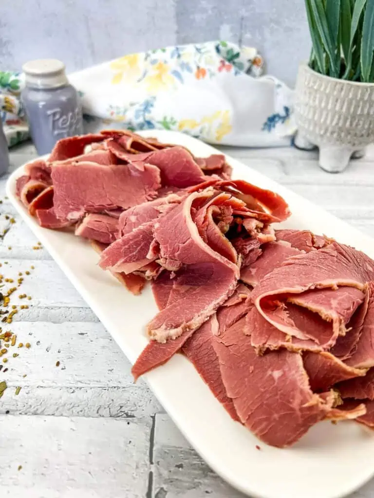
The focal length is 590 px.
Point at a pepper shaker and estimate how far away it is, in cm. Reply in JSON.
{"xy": [50, 103], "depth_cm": 58.7}
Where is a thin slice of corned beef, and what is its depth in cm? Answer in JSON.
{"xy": [190, 277], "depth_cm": 42.7}
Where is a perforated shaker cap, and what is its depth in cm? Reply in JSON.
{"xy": [45, 73], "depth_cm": 56.6}
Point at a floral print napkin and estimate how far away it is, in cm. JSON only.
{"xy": [189, 95], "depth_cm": 64.1}
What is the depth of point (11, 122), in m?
0.66
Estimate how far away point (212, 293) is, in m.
0.41
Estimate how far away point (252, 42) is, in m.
0.66
